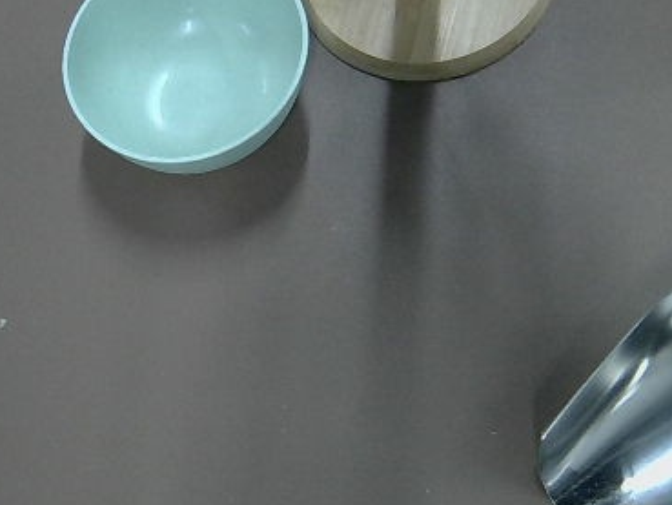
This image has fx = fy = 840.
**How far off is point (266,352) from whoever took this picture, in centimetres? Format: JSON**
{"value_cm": 45}

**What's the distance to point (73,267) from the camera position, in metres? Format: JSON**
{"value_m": 0.47}

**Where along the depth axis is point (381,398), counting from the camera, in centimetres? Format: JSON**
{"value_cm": 44}

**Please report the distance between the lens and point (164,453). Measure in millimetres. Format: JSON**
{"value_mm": 437}

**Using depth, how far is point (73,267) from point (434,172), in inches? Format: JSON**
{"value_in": 8}

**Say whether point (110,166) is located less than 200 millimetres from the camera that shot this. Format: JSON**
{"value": false}

